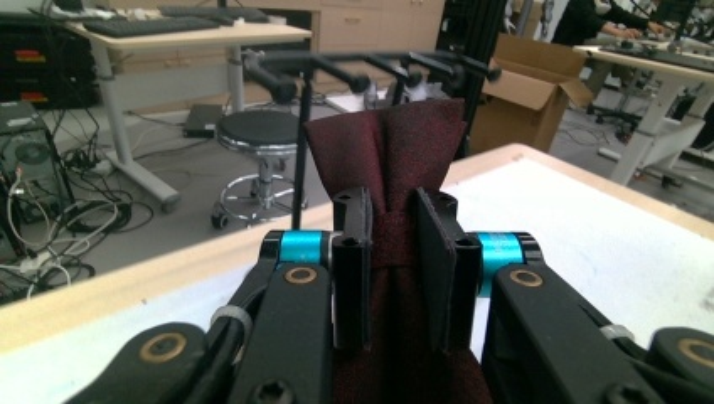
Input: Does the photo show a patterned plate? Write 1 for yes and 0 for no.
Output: 0
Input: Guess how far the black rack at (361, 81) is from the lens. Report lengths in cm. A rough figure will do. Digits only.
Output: 20
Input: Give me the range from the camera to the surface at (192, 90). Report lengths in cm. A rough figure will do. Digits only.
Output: 170
